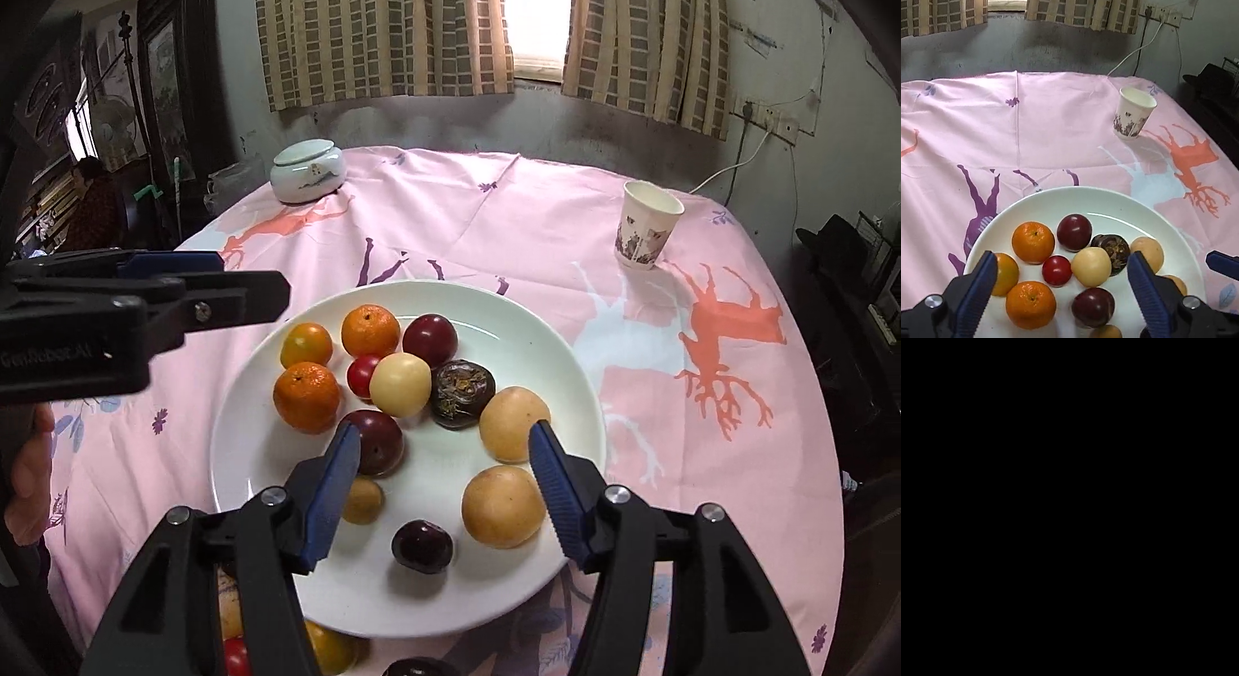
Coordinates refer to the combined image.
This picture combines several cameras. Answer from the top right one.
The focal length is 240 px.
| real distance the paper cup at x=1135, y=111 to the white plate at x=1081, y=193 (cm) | 19.6 |
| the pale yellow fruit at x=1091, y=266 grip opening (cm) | 3.7 |
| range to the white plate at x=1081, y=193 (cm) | 29.6 |
